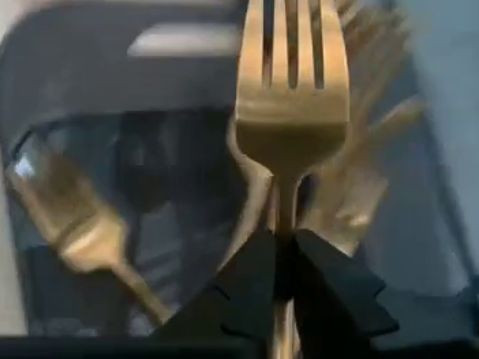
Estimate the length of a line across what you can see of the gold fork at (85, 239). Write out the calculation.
Actual size ≈ 2.6 cm
Edges: (61, 259), (117, 213)
Size in pixels = √((117 − 61)² + (259 − 213)²) = 72 px
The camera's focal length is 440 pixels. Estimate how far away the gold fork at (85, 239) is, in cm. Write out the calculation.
Distance = focal length × actual size / size in pixels = 440 × 2.6 / 72 = 15.9 cm
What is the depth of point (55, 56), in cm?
17.0
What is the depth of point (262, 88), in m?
0.105
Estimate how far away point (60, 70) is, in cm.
17.1
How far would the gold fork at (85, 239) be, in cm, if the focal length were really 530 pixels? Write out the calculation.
Distance = focal length × actual size / size in pixels = 530 × 2.6 / 72 = 19.1 cm
